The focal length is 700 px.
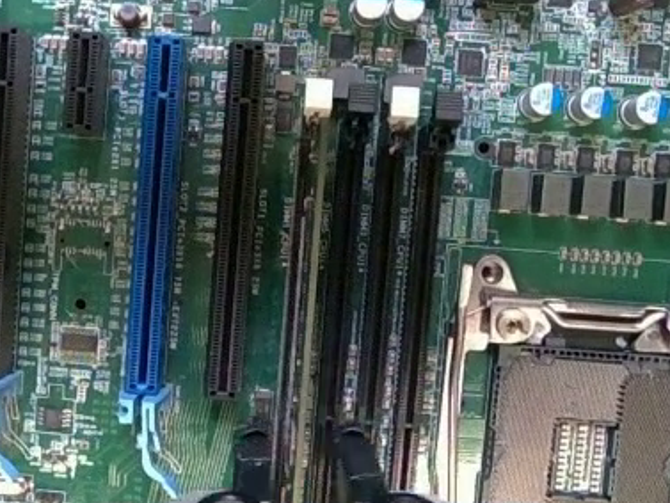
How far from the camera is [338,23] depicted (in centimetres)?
18.3

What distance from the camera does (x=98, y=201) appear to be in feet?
0.586

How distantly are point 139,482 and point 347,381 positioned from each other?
0.062 m

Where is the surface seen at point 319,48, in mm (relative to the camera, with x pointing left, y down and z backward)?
(4, -53, -183)

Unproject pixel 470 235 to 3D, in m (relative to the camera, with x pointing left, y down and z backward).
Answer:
(-0.035, -0.004, -0.188)

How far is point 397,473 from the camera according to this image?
18.5cm

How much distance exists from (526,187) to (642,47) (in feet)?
0.157

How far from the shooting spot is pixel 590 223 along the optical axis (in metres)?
0.191

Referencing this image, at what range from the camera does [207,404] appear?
0.601 feet

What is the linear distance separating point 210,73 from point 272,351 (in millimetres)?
74

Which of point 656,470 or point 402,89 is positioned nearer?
point 402,89

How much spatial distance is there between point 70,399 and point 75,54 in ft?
0.296

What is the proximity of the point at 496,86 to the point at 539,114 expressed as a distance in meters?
0.013

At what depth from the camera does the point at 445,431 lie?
18.7 cm

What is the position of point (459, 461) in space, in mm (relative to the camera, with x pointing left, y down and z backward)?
(-32, 55, -189)

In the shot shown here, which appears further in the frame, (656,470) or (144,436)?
(656,470)

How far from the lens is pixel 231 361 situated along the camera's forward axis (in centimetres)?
17.8

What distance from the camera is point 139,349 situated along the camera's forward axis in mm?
172

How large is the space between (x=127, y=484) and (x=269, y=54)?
12.0 cm

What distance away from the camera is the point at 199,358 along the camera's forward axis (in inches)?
7.18
